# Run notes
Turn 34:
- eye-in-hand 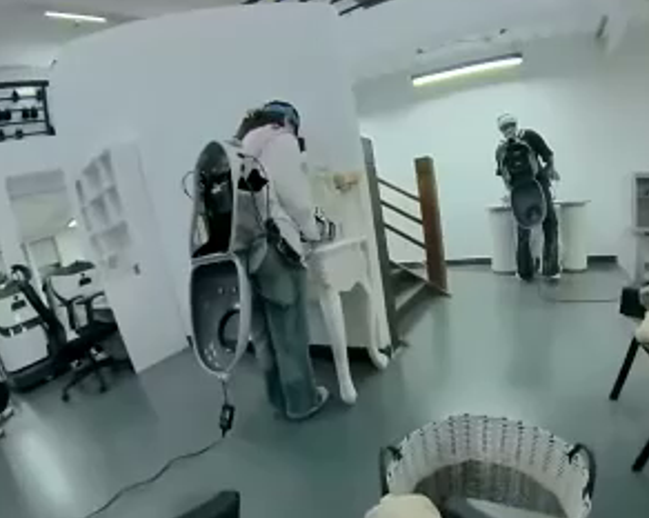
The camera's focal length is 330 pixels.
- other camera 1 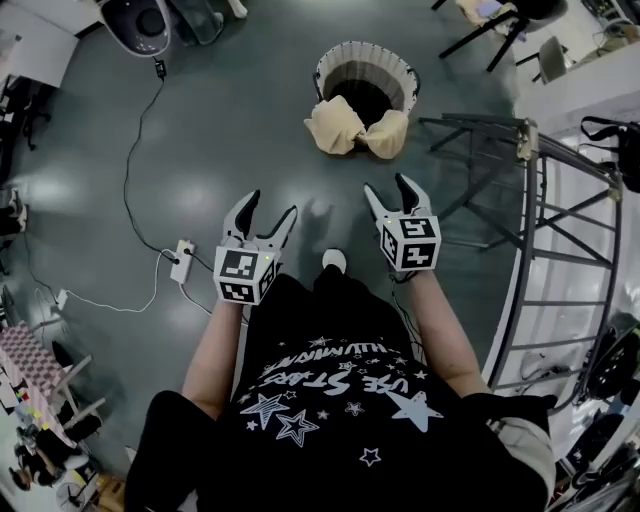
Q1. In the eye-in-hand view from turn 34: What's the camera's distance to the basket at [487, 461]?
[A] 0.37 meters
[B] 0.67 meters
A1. B

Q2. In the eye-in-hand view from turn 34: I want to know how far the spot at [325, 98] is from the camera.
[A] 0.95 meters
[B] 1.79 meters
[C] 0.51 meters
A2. B

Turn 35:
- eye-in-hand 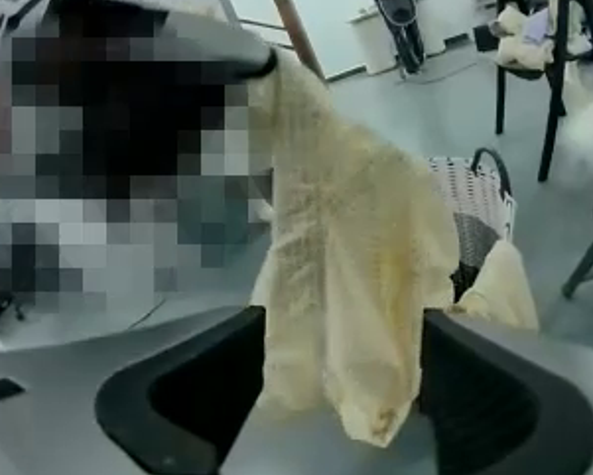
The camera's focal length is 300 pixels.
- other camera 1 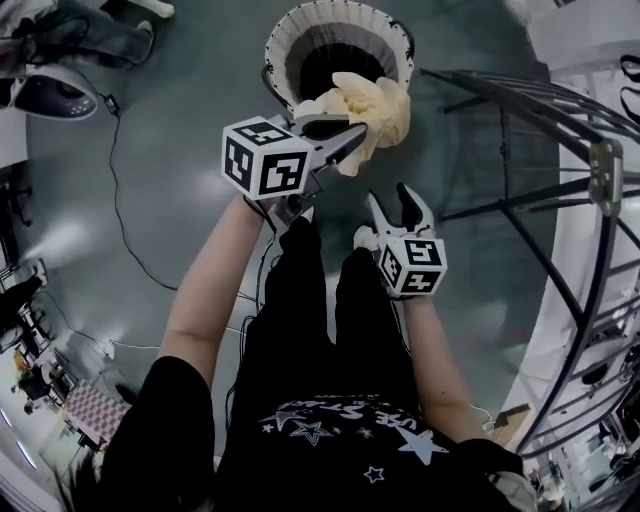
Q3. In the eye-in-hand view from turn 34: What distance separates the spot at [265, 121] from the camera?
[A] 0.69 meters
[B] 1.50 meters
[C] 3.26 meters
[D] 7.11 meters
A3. B

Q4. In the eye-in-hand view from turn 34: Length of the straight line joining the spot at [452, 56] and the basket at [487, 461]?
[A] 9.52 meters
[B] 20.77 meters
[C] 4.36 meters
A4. C

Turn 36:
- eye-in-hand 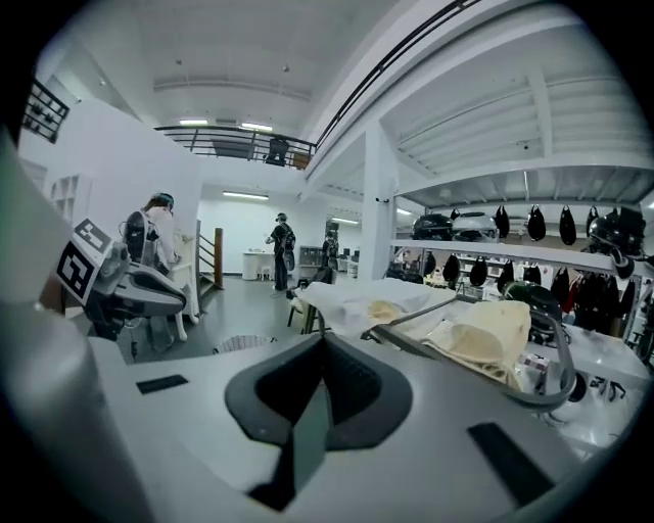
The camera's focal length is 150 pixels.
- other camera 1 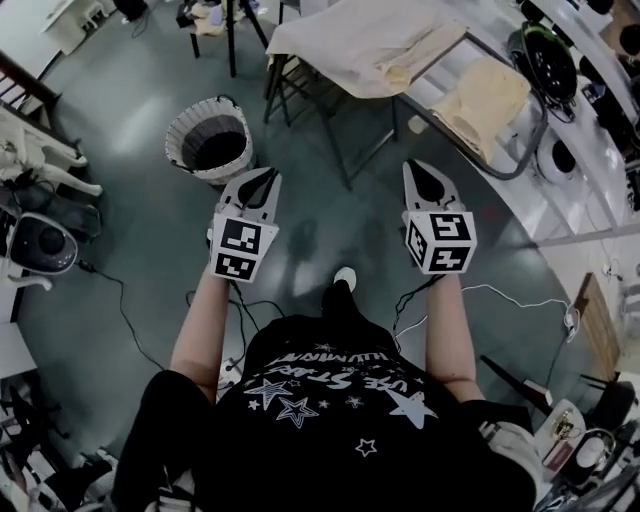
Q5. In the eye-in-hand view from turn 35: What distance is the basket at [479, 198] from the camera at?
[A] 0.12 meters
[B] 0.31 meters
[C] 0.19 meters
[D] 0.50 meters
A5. D

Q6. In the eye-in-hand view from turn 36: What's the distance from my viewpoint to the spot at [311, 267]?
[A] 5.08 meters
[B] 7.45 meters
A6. A

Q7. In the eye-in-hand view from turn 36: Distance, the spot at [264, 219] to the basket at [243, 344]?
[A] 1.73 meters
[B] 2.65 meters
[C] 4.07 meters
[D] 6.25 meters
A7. C

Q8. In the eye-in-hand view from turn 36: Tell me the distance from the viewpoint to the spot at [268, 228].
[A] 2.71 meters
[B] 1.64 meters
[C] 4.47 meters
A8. C

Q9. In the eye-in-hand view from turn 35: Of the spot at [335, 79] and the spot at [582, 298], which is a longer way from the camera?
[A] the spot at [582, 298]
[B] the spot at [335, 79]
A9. B

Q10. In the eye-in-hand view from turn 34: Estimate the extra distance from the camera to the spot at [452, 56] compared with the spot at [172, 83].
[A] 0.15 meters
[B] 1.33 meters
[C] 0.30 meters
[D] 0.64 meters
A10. B

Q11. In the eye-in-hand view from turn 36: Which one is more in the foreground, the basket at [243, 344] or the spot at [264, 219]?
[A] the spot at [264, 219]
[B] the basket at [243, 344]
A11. B

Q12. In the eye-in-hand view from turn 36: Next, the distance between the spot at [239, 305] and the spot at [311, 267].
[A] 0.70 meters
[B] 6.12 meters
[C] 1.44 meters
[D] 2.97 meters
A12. D

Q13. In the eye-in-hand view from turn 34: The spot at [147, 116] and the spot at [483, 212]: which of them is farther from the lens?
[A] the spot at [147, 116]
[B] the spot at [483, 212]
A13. B

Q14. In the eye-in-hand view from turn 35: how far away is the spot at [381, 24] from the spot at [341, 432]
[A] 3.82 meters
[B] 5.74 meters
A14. A

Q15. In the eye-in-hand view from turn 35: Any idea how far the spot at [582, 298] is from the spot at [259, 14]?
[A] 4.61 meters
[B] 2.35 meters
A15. A

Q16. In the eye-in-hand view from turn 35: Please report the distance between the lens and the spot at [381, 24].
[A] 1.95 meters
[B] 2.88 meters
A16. B

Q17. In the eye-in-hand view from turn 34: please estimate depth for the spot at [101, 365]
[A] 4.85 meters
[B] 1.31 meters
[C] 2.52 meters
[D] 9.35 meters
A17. C

